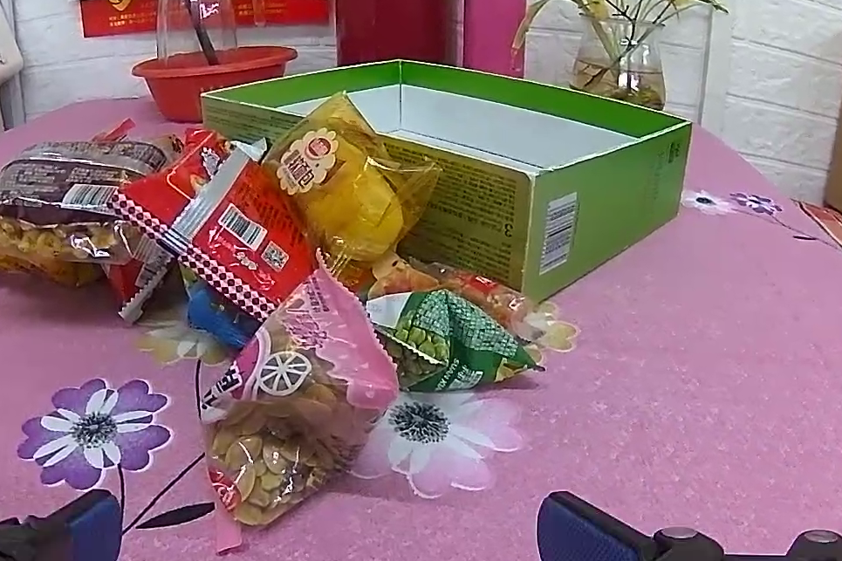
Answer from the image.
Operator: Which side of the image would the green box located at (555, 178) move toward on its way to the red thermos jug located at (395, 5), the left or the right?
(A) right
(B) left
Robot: B
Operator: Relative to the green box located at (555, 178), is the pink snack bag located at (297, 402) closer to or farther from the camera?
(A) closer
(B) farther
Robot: A
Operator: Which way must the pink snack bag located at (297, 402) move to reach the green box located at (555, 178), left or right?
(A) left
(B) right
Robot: B
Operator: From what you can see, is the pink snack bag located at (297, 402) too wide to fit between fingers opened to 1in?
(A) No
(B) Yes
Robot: B
